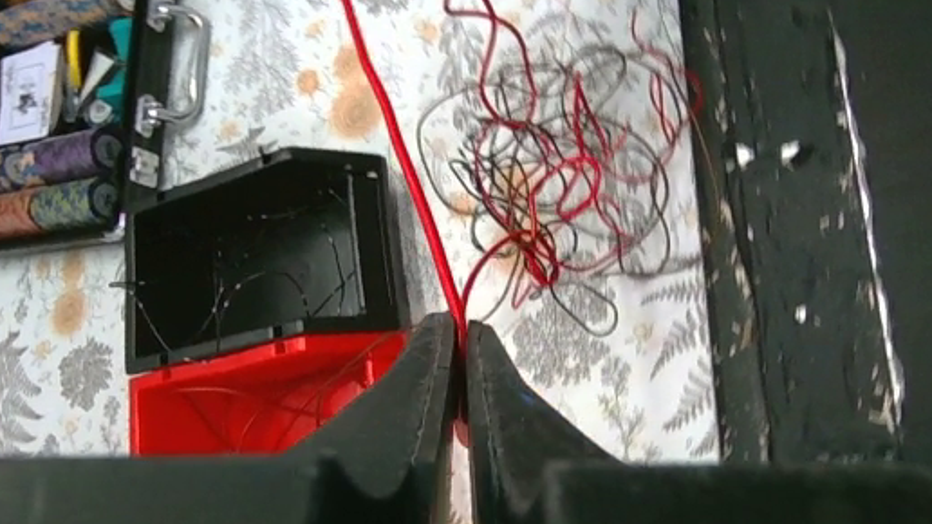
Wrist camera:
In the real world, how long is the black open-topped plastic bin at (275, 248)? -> About 18.3 cm
